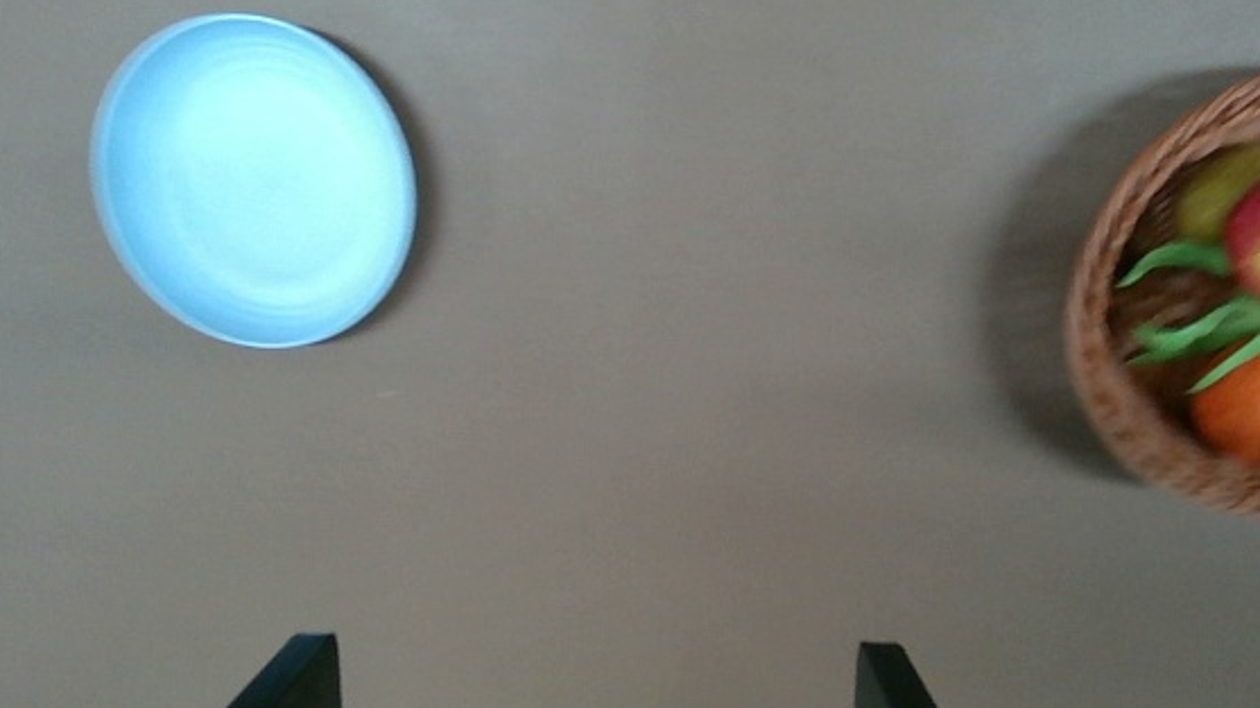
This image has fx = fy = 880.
To fit around the blue plate at (252, 157), the fingers should spread 20.2 centimeters.
The camera's distance to the blue plate at (252, 157) comes out to 53.8 centimeters.
